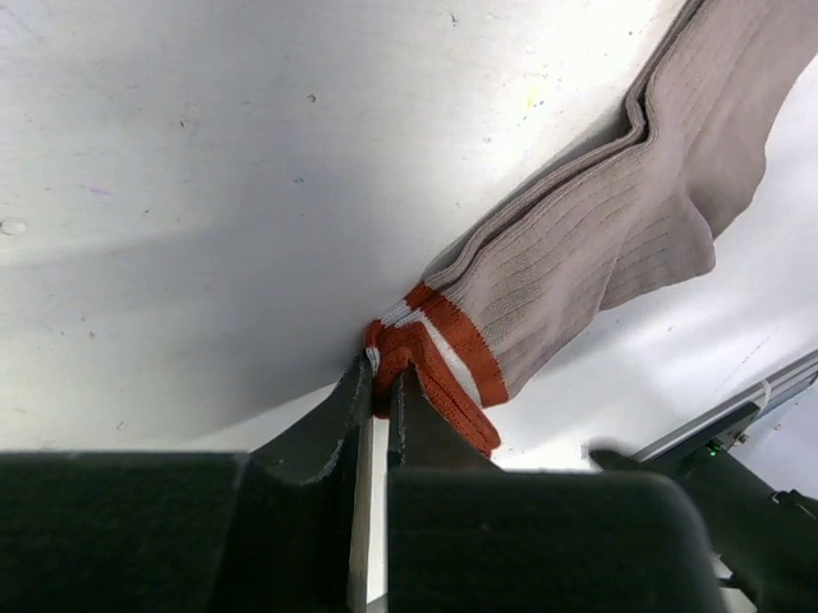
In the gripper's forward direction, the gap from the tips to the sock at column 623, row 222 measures 2.0 inches.
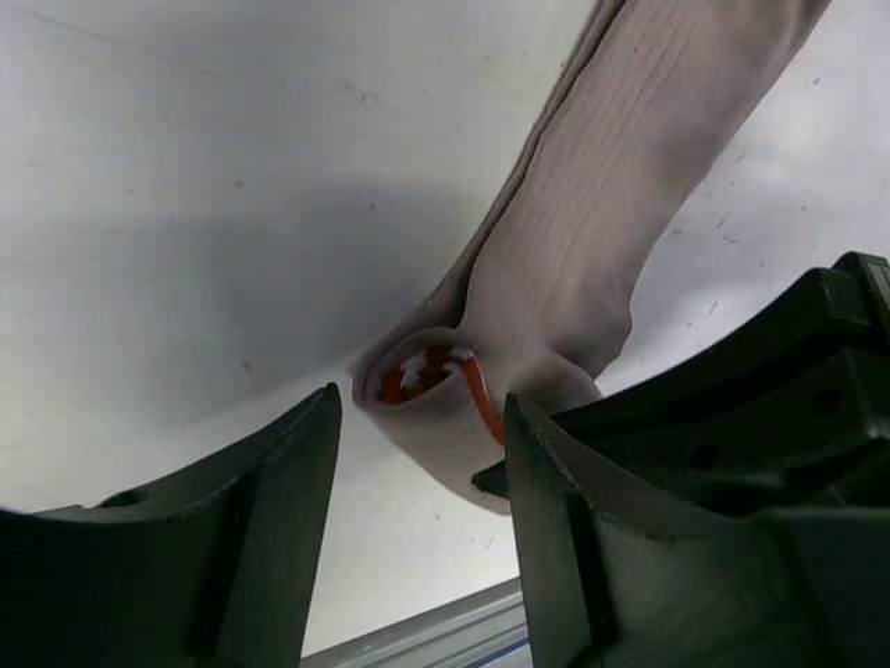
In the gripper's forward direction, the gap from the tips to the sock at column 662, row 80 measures 3.6 inches.
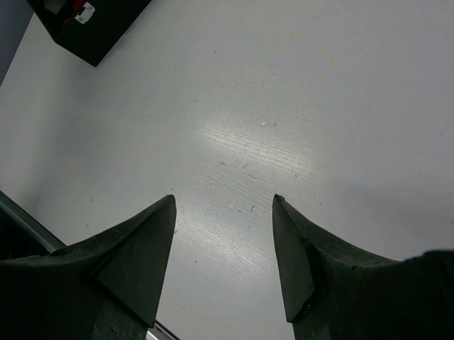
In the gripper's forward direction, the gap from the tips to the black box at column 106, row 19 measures 14.9 inches.
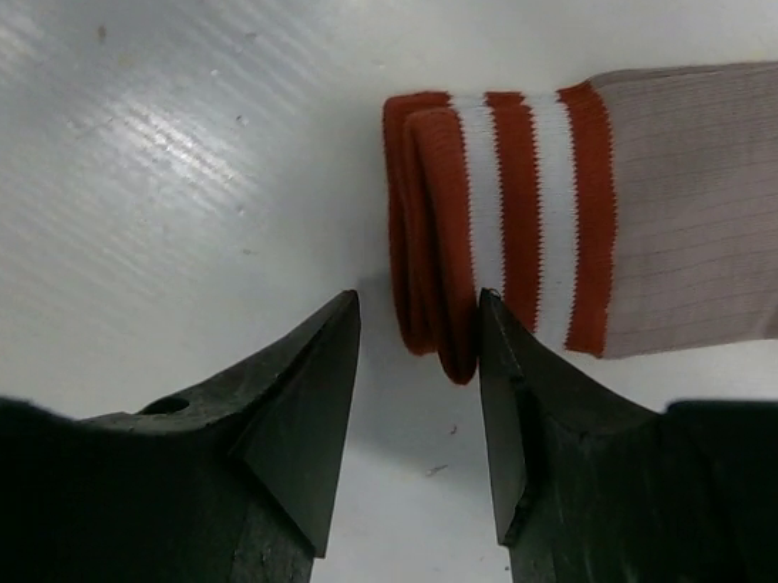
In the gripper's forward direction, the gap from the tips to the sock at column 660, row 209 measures 1.1 inches.
